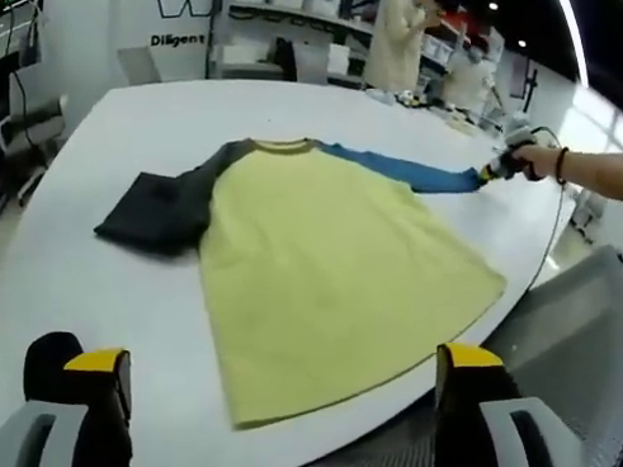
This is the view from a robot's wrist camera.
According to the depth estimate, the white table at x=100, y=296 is 18.4 cm from the camera.
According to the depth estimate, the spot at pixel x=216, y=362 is 17.7 cm from the camera.
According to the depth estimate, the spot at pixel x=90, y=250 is 21.6 cm from the camera.
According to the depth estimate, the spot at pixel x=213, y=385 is 16.3 cm from the camera.
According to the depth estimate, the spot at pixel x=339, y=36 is 254.3 cm from the camera.
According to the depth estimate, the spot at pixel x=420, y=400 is 18.2 cm from the camera.
